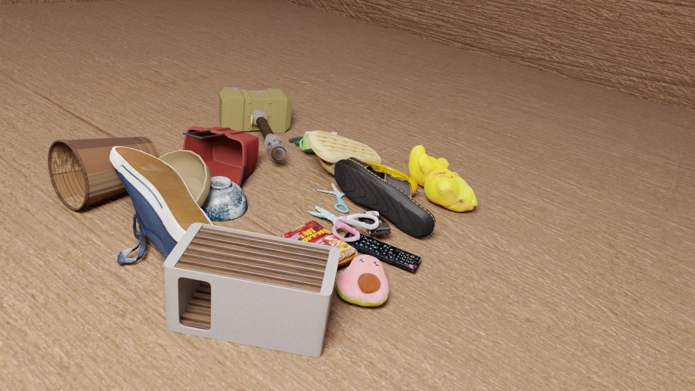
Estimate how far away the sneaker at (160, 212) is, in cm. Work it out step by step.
Opposite edges: (130, 147), (130, 264)
Actual span across the line of sight ≈ 20.4 cm
Span in pixels = 264 − 147 = 117 px
Focal length ≈ 500 px
Distance = focal length × actual span ÷ span in pixels = 500 × 20.4 ÷ 117 = 87.2 cm
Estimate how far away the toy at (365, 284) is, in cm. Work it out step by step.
Opposite edges: (335, 282), (388, 282)
Actual span across the line of sight ≈ 8.8 cm
Span in pixels = 388 − 335 = 53 px
Distance = focal length × actual span ÷ span in pixels = 500 × 8.8 ÷ 53 = 83.0 cm
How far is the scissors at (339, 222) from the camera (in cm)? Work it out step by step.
Opposite edges: (309, 213), (378, 218)
Actual span across the line of sight ≈ 14.1 cm
Span in pixels = √((378 − 309)² + (218 − 213)²) = 69 px
Distance = focal length × actual span ÷ span in pixels = 500 × 14.1 ÷ 69 = 102.2 cm
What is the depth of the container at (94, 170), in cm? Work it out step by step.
Opposite edges: (47, 159), (159, 154)
Actual span across the line of sight ≈ 21.9 cm
Span in pixels = √((159 − 47)² + (159 − 154)²) = 112 px
Distance = focal length × actual span ÷ span in pixels = 500 × 21.9 ÷ 112 = 97.8 cm
